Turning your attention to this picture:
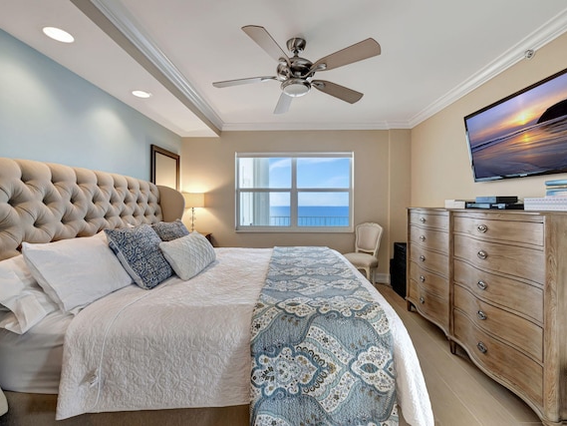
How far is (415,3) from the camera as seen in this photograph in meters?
1.60

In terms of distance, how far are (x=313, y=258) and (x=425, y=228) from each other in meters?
1.16

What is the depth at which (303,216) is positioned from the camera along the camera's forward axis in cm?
422

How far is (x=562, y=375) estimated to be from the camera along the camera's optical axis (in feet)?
4.11

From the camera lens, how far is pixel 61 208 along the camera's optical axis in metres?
1.73

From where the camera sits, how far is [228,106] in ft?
10.7

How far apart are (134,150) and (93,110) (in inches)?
24.4

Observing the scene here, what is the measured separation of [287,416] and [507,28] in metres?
2.80

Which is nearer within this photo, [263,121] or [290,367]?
[290,367]

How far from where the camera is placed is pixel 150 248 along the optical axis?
1.74 m

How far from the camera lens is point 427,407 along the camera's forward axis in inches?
42.1

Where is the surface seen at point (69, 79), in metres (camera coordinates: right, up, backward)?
(-1.67, 1.04, -1.98)

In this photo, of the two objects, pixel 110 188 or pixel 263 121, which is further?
pixel 263 121

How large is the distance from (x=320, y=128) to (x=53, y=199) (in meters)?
3.32

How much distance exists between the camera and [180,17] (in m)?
1.72

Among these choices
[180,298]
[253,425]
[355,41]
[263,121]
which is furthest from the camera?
[263,121]

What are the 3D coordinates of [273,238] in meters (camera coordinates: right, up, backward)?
(-0.16, -0.42, -4.07)

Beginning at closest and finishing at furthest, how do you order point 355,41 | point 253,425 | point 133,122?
point 253,425 < point 355,41 < point 133,122

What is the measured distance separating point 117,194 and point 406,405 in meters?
2.58

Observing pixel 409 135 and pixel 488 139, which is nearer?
pixel 488 139

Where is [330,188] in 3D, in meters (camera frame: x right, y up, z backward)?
(0.78, 0.41, -4.17)

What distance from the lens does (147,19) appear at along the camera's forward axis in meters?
1.74

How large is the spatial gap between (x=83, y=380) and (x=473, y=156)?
3.36 meters
